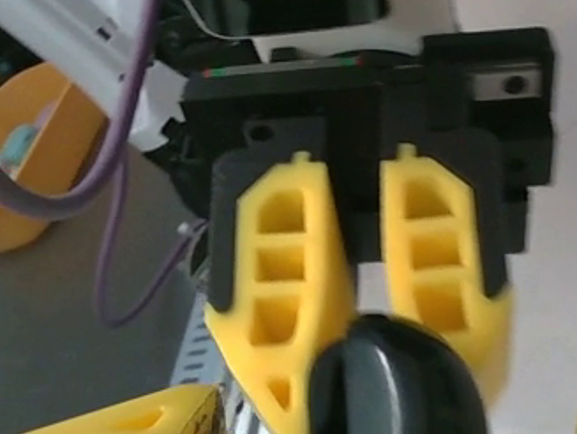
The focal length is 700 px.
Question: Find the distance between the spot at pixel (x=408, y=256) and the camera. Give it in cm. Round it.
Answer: The spot at pixel (x=408, y=256) sits about 14 cm away.

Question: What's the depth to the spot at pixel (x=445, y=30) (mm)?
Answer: Roughly 173 mm from the viewpoint.

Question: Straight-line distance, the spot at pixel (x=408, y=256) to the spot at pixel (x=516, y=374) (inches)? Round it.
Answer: Around 11 in.

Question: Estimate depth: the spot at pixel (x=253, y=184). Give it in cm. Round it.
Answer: Roughly 16 cm.

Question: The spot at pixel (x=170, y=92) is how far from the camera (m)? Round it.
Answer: About 0.41 m.

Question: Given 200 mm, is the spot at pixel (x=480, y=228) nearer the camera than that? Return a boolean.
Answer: True

